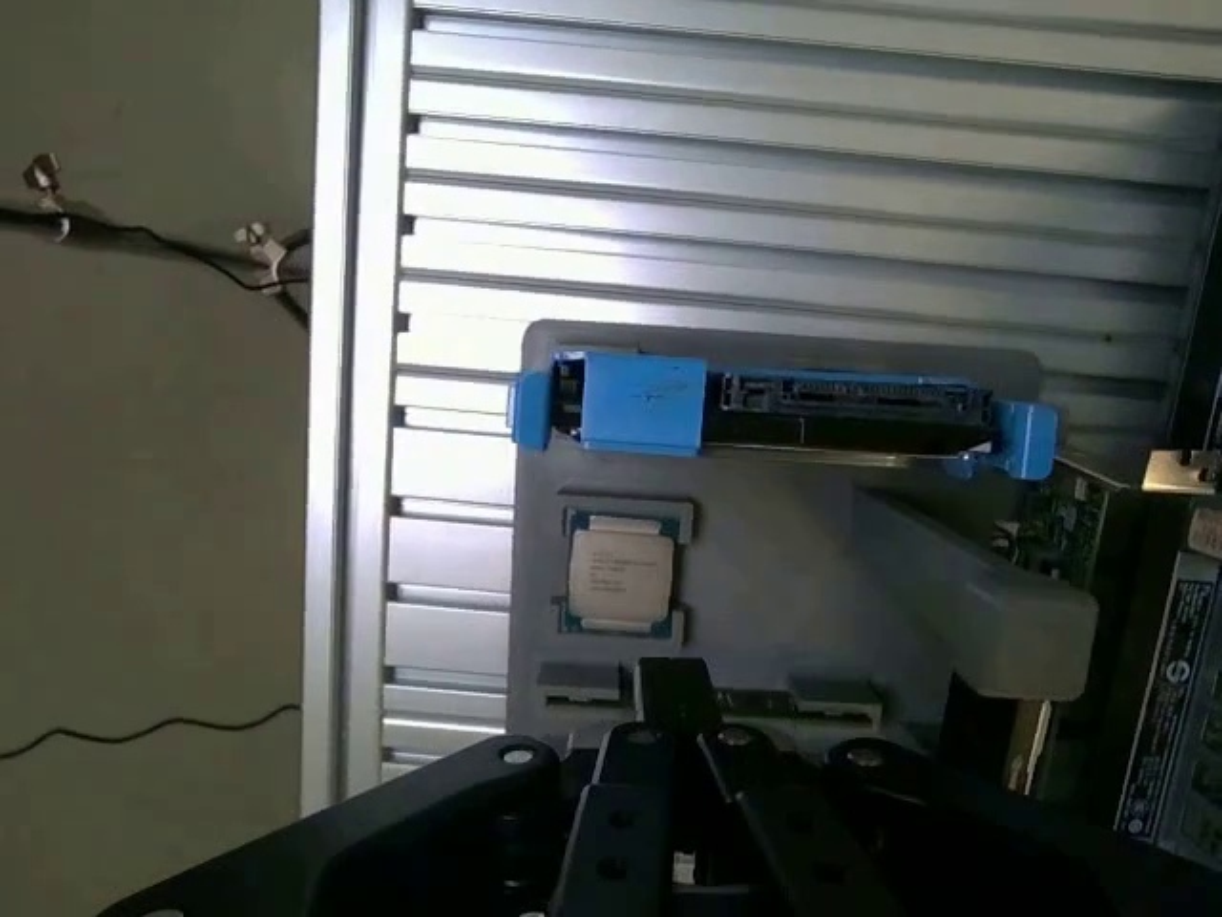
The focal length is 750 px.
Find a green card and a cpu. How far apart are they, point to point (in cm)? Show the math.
Green card: pixel (1062, 533), depth ≈ 25.4 cm
Cpu: pixel (621, 574), depth ≈ 30.7 cm
Offset in the image plane ≈ 15.1 cm
Depth offset = 30.7 − 25.4 = 5.3 cm
Straight-line distance = √(offset in the image plane² + depth offset²) = √(15.1² + 5.3²) = 16.0 cm
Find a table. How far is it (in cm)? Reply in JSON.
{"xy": [764, 153], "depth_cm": 30.3}
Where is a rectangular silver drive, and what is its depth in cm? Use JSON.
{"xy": [785, 405], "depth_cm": 16.4}
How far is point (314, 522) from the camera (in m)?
0.32
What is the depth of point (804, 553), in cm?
31.9
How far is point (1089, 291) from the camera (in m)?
0.31
